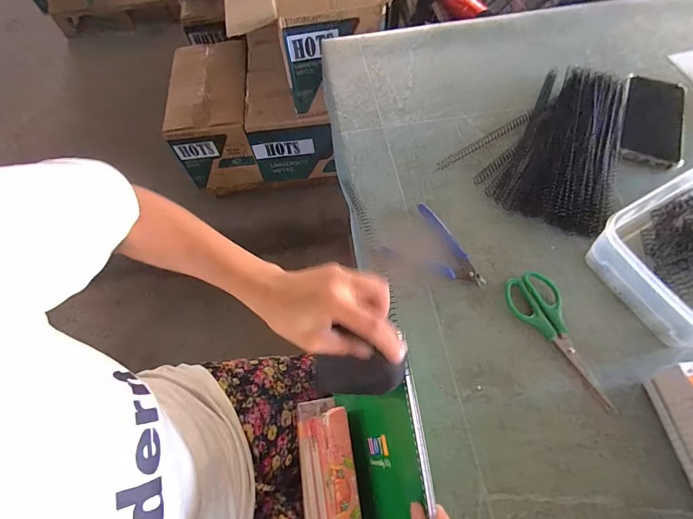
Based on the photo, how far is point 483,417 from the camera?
13.59 inches

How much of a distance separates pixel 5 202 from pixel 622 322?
0.579m

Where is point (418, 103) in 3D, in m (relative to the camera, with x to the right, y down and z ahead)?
(0.114, -0.246, 0.550)

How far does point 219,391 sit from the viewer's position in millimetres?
484

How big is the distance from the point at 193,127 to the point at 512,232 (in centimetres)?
113.7

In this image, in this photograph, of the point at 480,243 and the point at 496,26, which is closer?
the point at 480,243

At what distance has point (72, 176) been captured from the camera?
0.945 ft

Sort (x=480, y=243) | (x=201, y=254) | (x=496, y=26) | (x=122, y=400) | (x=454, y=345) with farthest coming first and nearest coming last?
(x=496, y=26), (x=480, y=243), (x=454, y=345), (x=201, y=254), (x=122, y=400)

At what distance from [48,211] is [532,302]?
46.5cm

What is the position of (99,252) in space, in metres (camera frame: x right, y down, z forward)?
(-0.216, -0.006, 0.305)

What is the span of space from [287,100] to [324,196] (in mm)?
486

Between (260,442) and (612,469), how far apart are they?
391 millimetres

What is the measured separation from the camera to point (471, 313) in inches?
15.32

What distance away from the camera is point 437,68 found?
58.6 cm

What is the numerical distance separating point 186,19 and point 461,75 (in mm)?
1649

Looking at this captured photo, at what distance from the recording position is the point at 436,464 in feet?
1.073

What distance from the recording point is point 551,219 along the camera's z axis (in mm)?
436

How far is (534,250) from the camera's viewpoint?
42.3cm

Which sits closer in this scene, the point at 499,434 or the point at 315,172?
the point at 499,434

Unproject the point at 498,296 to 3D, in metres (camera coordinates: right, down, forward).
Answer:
(0.173, 0.042, 0.395)

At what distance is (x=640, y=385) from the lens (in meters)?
0.352

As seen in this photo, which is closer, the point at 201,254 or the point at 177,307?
the point at 201,254

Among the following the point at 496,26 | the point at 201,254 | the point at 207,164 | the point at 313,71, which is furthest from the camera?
the point at 207,164
